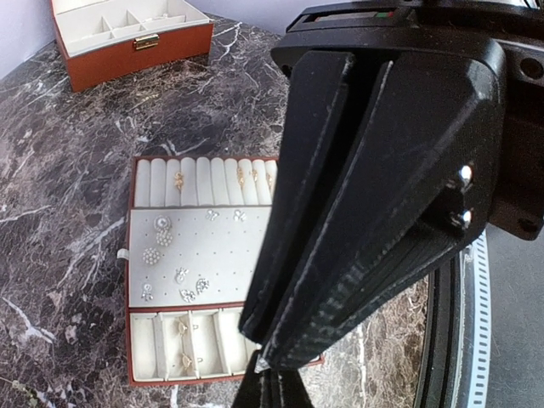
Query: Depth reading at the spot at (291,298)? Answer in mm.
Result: ~62mm
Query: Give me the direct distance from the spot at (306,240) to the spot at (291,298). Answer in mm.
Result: ~14mm
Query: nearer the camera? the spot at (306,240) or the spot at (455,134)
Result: the spot at (455,134)
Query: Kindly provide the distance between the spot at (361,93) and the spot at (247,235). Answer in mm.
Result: ~205mm
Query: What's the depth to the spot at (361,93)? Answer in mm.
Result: ~64mm
